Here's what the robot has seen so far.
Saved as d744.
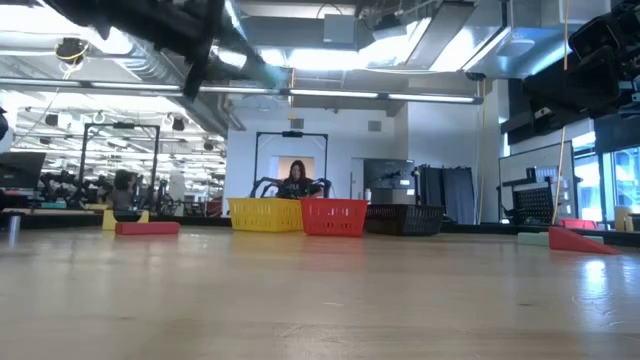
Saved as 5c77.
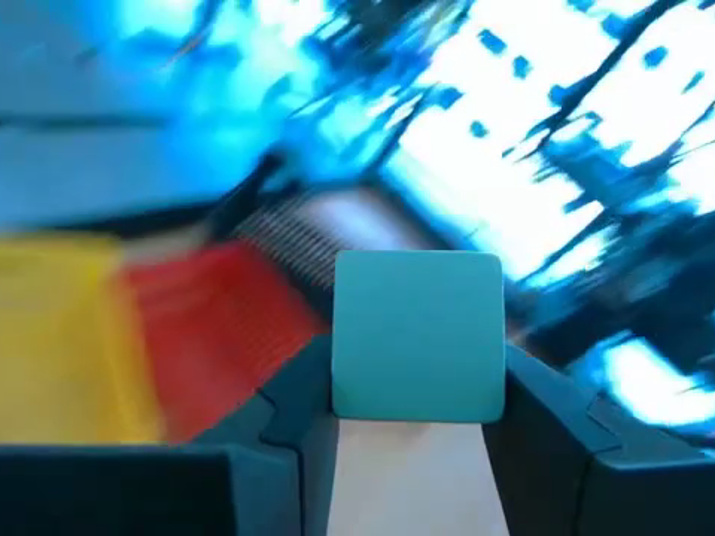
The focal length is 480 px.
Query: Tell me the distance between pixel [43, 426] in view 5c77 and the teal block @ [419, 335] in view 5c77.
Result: 27.6 centimetres.
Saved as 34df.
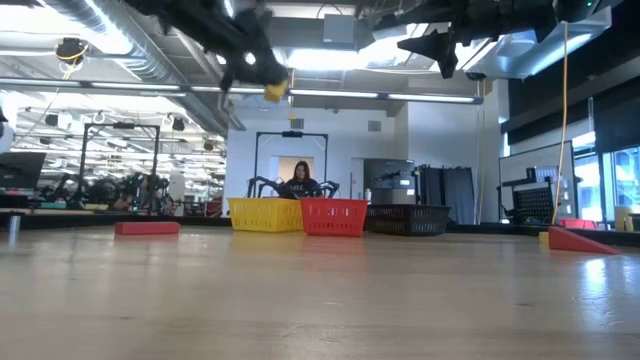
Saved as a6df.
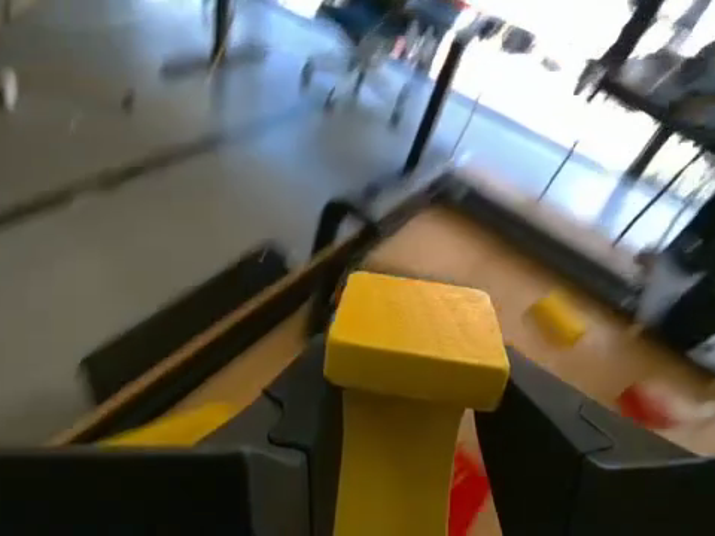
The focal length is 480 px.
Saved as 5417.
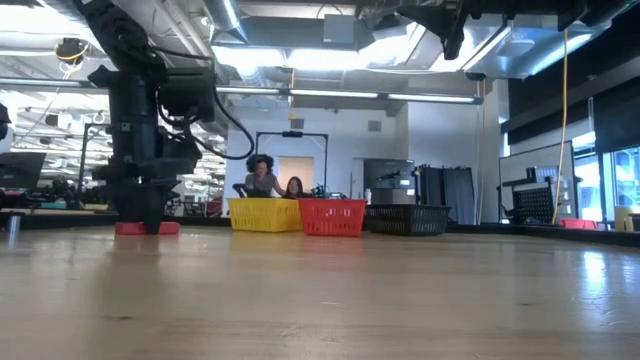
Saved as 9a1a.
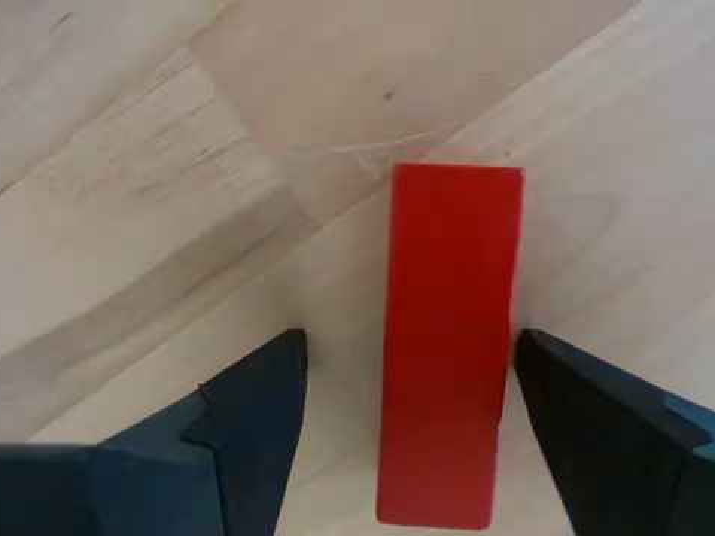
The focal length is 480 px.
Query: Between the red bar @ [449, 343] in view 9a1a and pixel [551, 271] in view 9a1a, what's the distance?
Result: 3.0 centimetres.
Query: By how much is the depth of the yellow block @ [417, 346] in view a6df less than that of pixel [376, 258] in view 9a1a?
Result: 2.0 centimetres.
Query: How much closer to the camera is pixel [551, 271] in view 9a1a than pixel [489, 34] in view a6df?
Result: 201.0 centimetres.
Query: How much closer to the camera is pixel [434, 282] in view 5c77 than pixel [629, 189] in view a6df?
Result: 276.4 centimetres.
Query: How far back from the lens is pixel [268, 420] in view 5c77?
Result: 6.6 centimetres.
